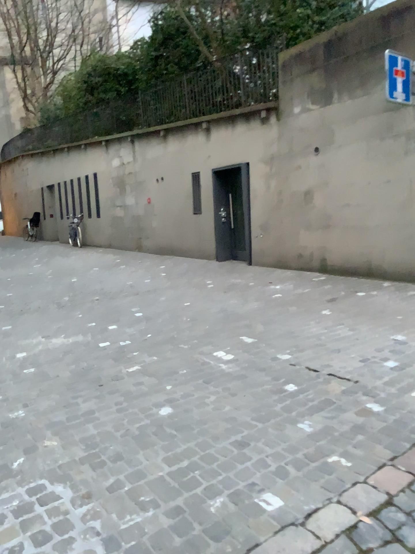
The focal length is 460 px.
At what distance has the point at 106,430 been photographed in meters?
2.68

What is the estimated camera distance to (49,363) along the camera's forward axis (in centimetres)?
400

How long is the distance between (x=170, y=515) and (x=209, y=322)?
9.58 ft

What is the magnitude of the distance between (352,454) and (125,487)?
43.4 inches

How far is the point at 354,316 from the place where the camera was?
14.8 ft

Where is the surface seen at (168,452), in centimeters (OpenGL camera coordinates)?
(-20, -95, -238)

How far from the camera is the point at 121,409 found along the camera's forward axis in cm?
295

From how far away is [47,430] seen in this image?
276 centimetres

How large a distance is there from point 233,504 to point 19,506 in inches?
38.0

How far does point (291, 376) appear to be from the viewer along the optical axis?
10.5 feet

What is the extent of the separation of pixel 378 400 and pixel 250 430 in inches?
32.4

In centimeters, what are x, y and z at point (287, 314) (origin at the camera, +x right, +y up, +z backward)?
(85, -45, -481)

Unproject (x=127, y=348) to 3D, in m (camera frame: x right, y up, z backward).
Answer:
(-0.73, -0.71, -4.22)

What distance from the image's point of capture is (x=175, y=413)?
9.27 ft

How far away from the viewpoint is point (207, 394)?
10.1 ft

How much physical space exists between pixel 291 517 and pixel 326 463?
42cm

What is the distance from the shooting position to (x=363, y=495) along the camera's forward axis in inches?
76.4
